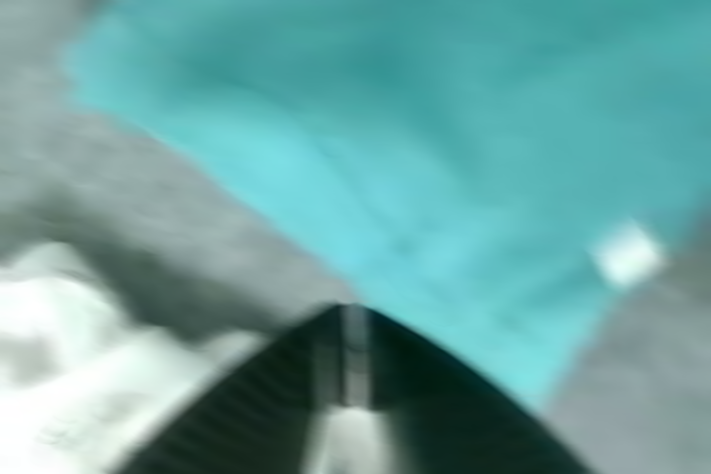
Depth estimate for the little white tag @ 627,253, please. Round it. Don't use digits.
Seven inches.
